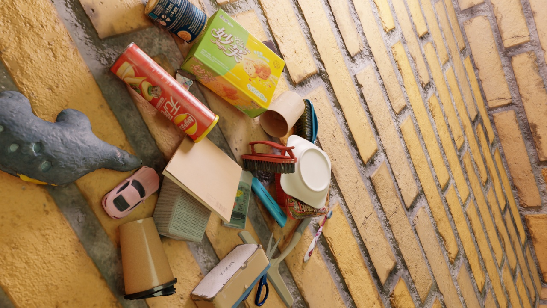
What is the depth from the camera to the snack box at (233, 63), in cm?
91.1
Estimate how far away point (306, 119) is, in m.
1.07
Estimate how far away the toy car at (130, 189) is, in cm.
72.3
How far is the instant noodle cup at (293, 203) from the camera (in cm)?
102.4
